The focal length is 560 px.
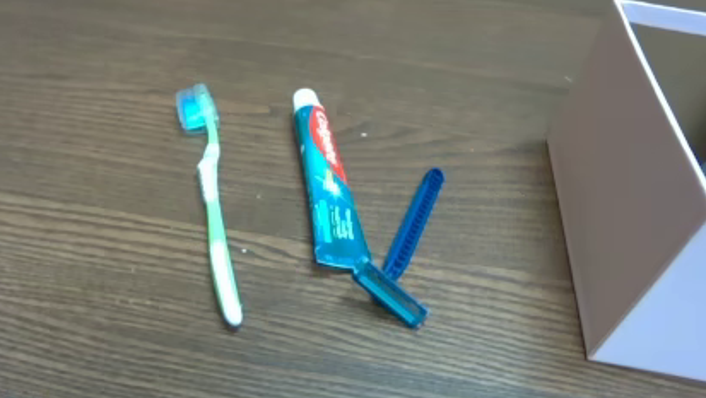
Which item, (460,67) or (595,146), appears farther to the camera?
(460,67)

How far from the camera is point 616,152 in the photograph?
0.927 ft

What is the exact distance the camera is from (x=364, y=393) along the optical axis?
23.9 centimetres

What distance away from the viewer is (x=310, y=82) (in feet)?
1.369

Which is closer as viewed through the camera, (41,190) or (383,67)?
(41,190)

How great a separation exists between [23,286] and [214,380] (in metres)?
0.106

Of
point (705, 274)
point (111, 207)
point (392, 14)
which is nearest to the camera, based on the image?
point (705, 274)

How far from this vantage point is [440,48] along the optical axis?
1.584 ft

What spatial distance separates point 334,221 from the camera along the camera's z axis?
11.71 inches

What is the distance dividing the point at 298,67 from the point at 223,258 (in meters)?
0.202

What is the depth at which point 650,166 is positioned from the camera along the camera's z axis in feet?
0.812

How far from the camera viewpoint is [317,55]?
0.448 m

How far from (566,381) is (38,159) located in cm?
31.1

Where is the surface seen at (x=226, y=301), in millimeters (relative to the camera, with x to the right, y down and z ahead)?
(-60, 49, 260)

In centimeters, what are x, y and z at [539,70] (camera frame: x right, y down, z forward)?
(15.4, -10.6, 47.5)

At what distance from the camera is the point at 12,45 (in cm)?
40.4

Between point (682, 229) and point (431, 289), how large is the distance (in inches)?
4.63

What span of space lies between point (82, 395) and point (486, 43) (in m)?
0.421

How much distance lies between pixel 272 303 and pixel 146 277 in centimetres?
6.4

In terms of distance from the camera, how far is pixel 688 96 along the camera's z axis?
0.363 metres

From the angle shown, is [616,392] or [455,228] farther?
[455,228]

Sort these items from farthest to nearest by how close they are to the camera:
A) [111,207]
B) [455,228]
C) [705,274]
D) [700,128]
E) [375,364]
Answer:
[700,128], [455,228], [111,207], [375,364], [705,274]

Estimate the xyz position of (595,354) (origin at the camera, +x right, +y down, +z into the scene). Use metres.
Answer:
(0.114, 0.074, 0.262)
